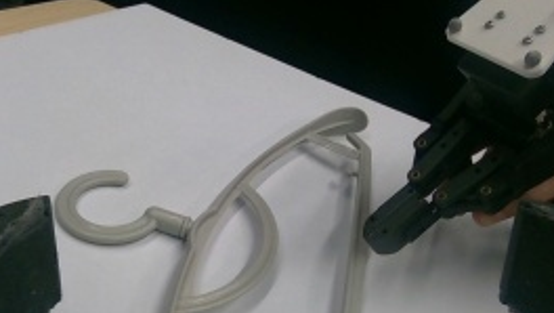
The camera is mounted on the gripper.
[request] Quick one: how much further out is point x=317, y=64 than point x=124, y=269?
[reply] 75.8 centimeters.
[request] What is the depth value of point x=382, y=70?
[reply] 94.6 centimeters.
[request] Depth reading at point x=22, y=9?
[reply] 53.1 centimeters.
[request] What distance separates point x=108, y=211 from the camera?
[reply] 27.6 centimeters.
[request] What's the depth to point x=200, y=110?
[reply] 41.0 centimeters.
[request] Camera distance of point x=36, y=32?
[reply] 44.3 centimeters.
